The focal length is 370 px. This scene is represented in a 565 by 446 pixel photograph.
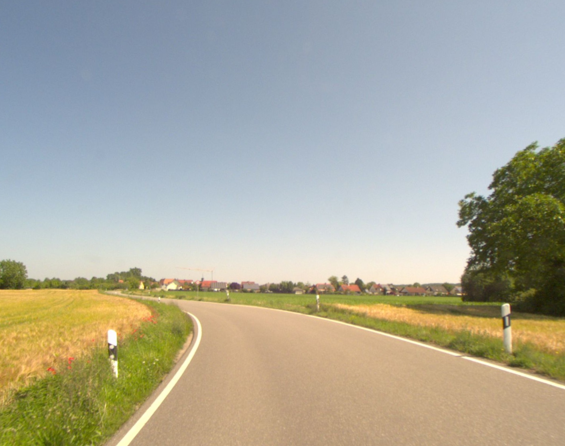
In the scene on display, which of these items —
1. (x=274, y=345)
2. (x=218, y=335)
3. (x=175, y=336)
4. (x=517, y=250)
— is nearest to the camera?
(x=274, y=345)

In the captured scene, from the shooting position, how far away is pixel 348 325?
46.8ft

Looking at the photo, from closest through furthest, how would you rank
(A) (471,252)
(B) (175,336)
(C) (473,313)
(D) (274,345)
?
(D) (274,345), (B) (175,336), (C) (473,313), (A) (471,252)

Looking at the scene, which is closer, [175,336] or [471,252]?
[175,336]

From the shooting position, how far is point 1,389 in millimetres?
5387

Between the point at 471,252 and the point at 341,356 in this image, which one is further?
the point at 471,252

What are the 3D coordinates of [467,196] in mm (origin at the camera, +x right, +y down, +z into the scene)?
(17616, -2230, 36568)

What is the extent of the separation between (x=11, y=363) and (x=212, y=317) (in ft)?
44.5

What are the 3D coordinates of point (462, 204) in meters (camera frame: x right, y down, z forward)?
(17.29, -1.49, 36.74)

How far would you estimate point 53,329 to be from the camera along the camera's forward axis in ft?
46.9

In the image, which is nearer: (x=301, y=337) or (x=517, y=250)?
(x=301, y=337)

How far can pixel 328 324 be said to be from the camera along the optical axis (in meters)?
14.8

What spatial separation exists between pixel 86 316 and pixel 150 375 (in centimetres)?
2009

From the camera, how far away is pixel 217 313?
2394 centimetres

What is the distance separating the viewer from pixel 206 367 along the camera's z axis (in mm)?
7486

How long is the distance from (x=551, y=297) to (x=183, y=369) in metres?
33.8

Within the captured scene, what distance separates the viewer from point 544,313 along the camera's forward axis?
99.7 ft

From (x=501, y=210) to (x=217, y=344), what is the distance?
31360 mm

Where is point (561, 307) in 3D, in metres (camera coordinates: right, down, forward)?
(22.51, 6.91, 29.23)

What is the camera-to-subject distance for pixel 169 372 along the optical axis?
717 centimetres

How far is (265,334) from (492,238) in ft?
89.1

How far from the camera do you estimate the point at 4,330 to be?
14415 millimetres

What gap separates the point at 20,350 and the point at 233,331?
685cm
